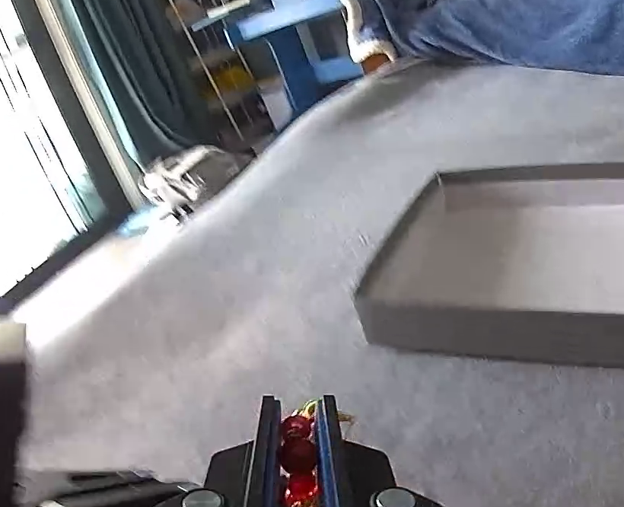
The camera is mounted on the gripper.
The range offset of pixel 273,25 beyond pixel 126,414 is 52.3 in.
Pixel 52,457 appears at a camera distance of 11.0 in.
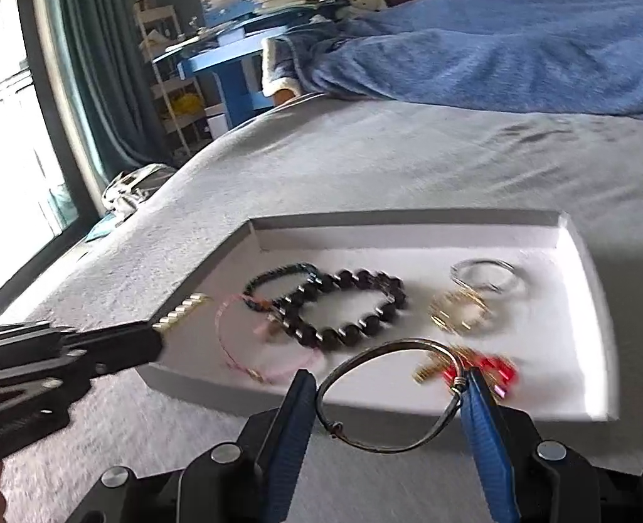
The range offset of pixel 202,55 beyond pixel 380,250 is 47.2 in.
Pixel 153,394 appears at a camera distance of 10.2 in.
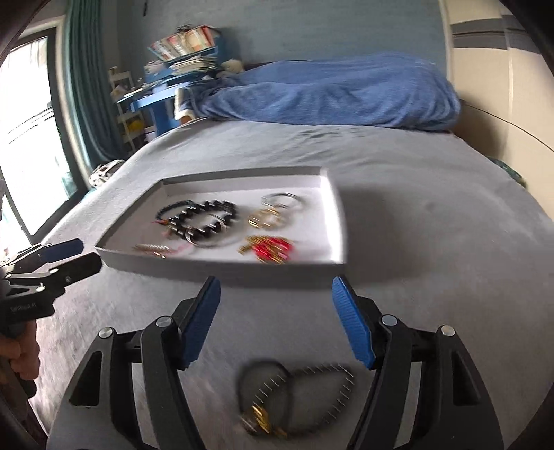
The range offset of pixel 242,203 beyond pixel 269,219 is 1.6 in.
Pixel 385,98 appears at a camera distance of 26.9 in.
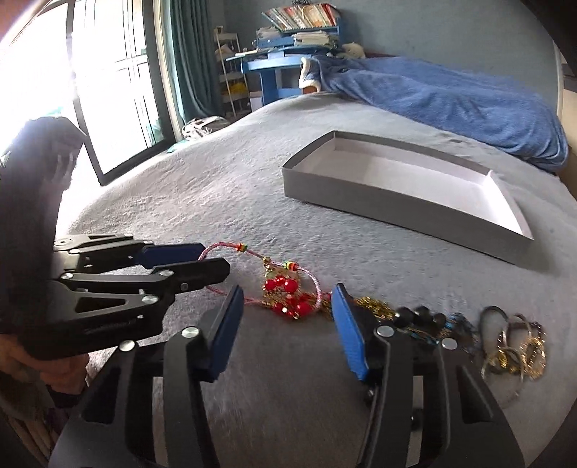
Pixel 132,342 appears at a camera distance of 2.5 in.
